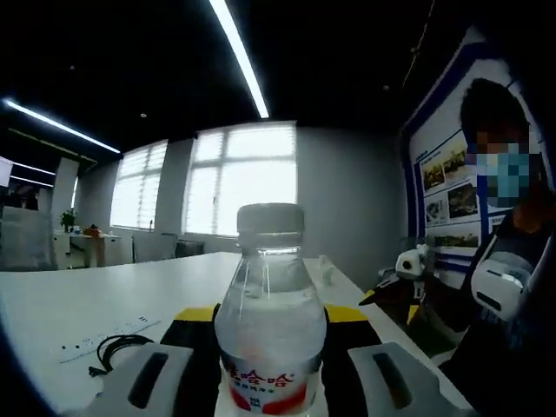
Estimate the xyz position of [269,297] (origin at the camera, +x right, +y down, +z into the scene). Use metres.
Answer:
(-0.002, 0.032, 0.074)

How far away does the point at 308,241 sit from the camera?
7.576 ft

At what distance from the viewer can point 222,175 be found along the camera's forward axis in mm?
2664

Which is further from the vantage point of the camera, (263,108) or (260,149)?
(260,149)

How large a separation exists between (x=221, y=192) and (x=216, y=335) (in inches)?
107.11

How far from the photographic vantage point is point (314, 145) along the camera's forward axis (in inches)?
94.84

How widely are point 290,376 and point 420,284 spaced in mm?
382

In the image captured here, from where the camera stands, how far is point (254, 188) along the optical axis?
8.340 feet

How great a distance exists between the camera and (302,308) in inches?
2.84

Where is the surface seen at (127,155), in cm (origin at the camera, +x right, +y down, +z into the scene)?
(-369.7, -165.2, 332.0)

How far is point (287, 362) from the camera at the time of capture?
6.2cm

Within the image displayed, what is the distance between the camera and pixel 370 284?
207.9 cm

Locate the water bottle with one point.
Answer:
(270, 323)

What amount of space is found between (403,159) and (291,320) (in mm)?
2912

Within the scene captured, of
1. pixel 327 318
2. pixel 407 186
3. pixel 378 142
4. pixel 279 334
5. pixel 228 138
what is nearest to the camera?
pixel 279 334

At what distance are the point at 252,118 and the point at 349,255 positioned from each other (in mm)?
2502

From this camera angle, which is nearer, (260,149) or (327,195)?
(327,195)

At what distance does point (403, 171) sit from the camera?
6.917ft
